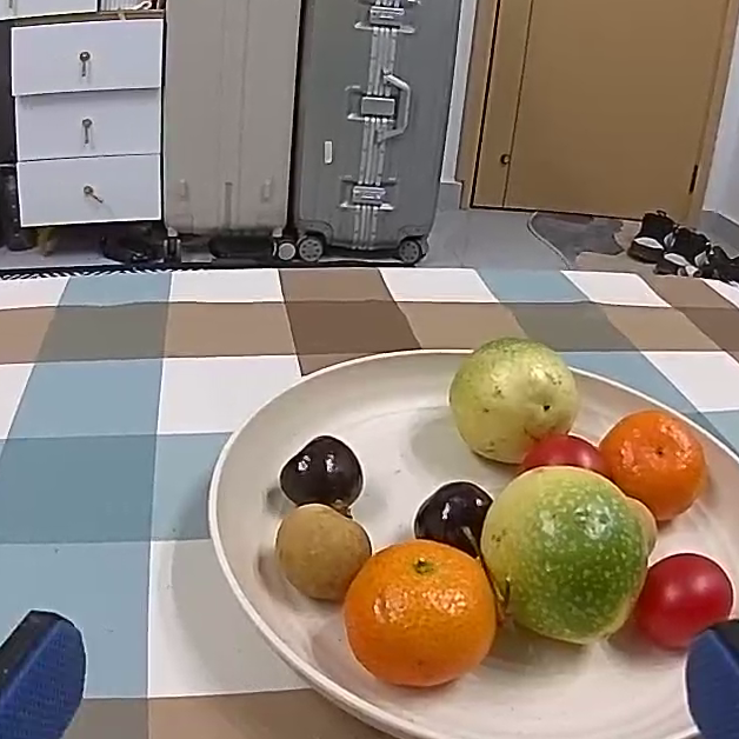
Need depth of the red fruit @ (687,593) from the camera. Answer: 22.3cm.
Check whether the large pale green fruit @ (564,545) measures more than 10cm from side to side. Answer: No.
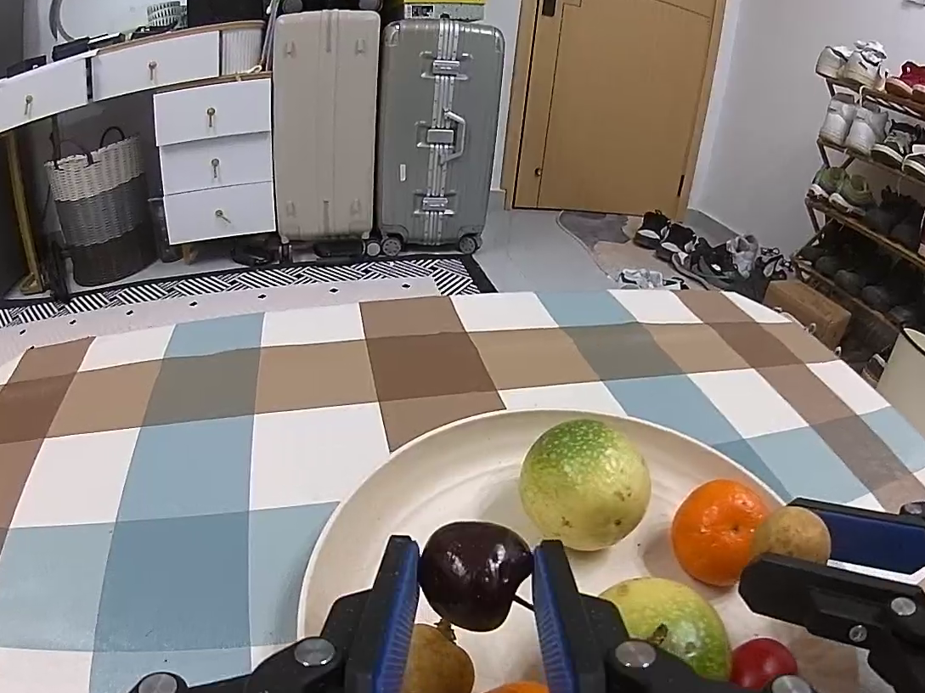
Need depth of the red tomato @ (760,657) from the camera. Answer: 15.5cm.
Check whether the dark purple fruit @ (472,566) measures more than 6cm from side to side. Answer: No.
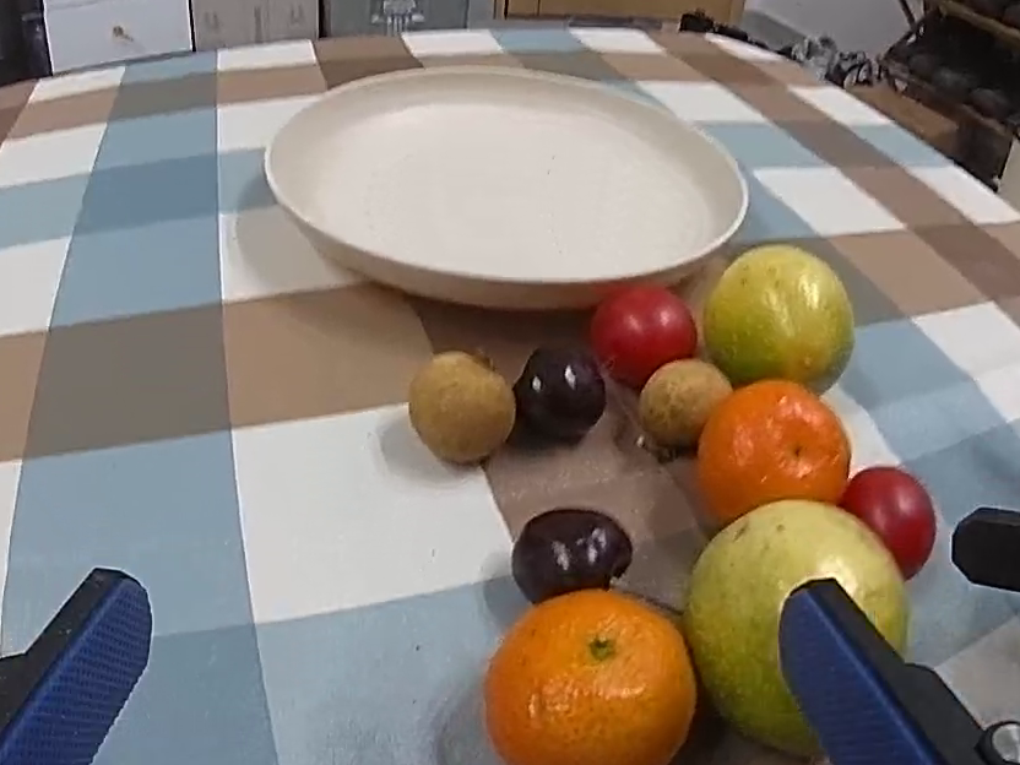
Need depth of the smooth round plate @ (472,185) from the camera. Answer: 34.8cm.
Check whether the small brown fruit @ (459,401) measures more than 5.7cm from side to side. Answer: No.
